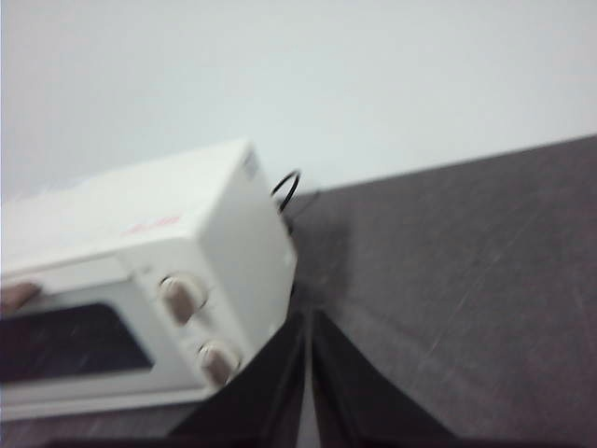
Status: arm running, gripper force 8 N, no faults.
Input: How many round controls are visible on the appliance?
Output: Two round controls are visible.
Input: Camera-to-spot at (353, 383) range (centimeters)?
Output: approx. 8.1 centimetres
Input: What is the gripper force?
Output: The gripper force is 8 N.
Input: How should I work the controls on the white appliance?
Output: Grip gently and turn.
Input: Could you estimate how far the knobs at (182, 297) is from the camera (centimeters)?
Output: approx. 31.7 centimetres
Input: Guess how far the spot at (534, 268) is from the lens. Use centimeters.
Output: approx. 46.7 centimetres
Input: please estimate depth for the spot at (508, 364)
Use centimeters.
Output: approx. 37.5 centimetres
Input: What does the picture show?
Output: A white toaster oven-like box sits on a dark surface against a pale background, with dark gripper parts at the bottom edge.
